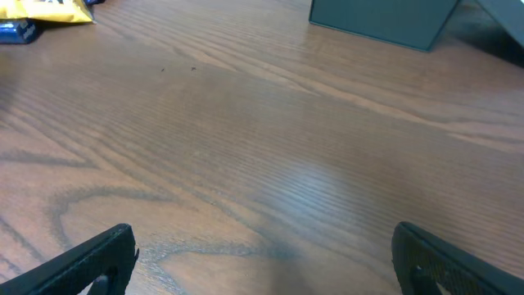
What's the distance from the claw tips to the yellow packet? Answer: approx. 17.4 inches
